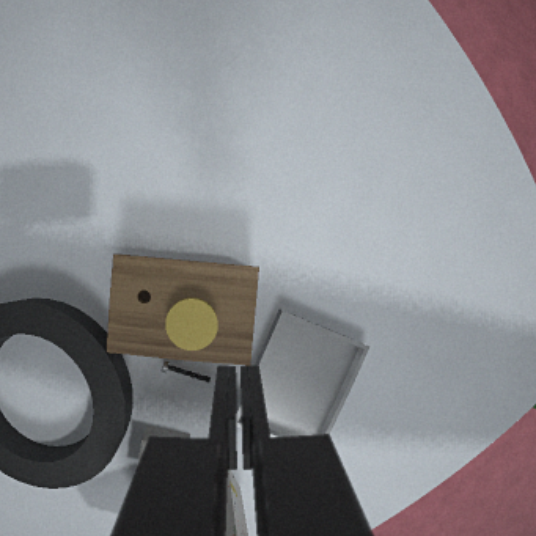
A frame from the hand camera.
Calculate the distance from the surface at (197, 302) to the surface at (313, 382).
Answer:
9.5cm
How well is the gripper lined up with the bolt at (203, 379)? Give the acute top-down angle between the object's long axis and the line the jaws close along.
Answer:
19°
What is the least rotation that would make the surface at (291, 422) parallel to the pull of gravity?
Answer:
90°
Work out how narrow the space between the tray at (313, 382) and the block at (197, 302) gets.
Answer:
0.9cm
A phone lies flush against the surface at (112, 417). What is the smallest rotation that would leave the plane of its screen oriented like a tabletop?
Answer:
0°
